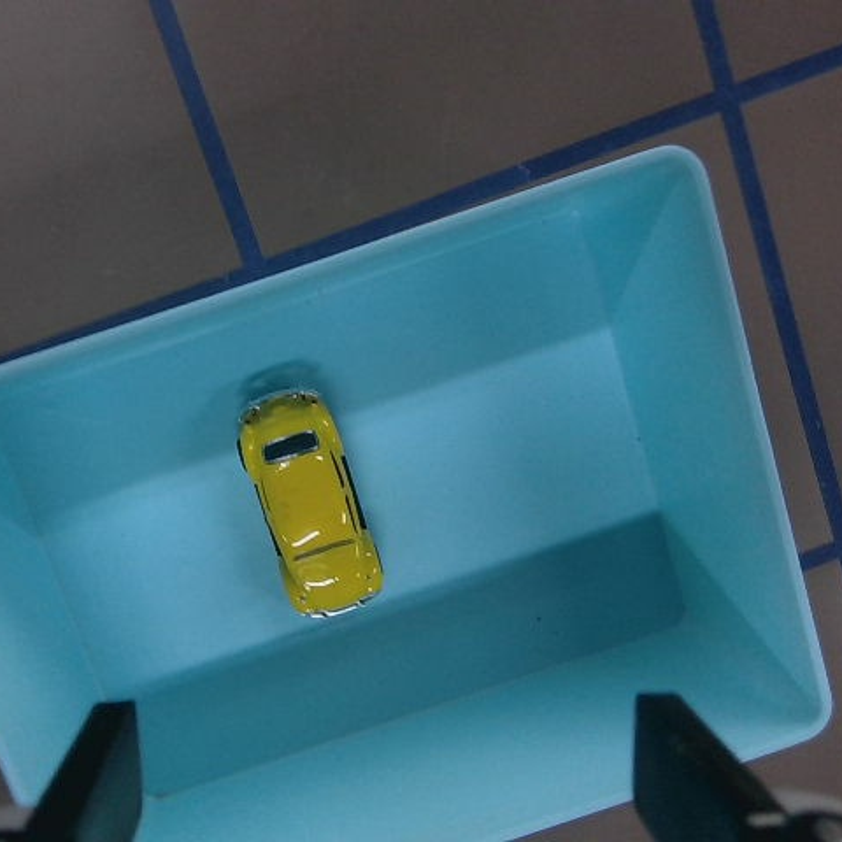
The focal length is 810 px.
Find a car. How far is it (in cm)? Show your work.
Position in the image: (292, 451)
Edges: (272, 393), (345, 611)
Size in the image = √((345 - 272)² + (611 - 393)²) = 230 px
Actual size ≈ 11.2 cm
Depth = focal length · actual size / size in the image = 810 · 11.2 / 230 = 39.4 cm
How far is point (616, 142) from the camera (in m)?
0.390
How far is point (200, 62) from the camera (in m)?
0.377
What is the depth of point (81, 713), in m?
0.391
